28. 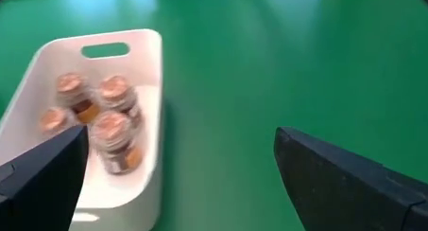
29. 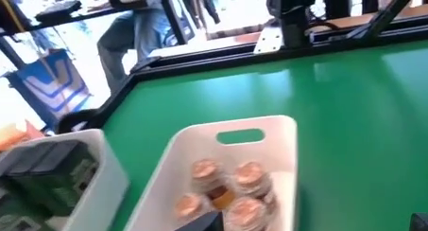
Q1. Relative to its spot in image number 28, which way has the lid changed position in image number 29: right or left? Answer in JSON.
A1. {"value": "right"}

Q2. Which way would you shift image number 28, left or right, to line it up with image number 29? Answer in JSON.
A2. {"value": "right"}

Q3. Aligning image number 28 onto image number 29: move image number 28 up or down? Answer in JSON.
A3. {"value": "down"}

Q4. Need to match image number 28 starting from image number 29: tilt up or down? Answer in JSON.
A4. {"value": "down"}

